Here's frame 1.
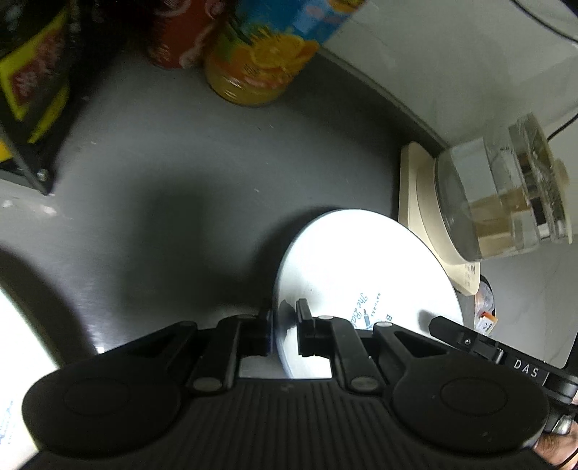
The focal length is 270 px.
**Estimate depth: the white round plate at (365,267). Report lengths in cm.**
19.6

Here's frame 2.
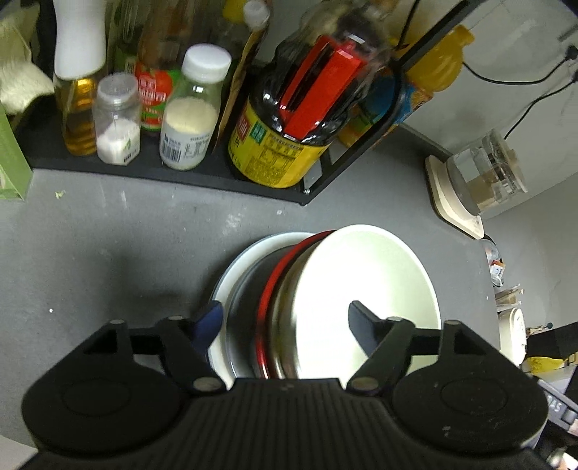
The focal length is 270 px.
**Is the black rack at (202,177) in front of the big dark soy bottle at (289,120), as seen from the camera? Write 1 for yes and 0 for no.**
0

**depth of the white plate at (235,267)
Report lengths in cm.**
23.6

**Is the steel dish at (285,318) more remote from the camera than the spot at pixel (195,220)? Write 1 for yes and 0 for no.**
0

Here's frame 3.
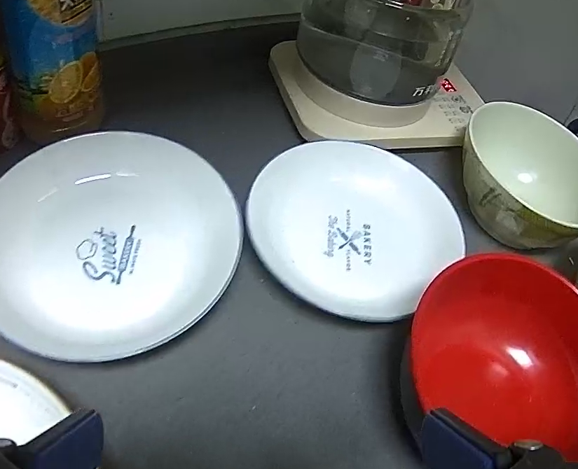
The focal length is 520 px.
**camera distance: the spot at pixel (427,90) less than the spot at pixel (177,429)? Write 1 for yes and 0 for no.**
0

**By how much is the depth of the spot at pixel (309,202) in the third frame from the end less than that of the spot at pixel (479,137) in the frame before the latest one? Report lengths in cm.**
26.0

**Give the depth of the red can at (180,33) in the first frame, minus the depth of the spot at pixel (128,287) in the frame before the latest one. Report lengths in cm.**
-6.1

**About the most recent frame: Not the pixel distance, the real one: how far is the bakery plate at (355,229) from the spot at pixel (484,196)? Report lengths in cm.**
11.5

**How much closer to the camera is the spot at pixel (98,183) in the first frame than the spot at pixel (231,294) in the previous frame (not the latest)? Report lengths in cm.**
6.9

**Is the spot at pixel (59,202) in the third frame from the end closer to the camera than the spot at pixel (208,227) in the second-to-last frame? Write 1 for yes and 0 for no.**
1

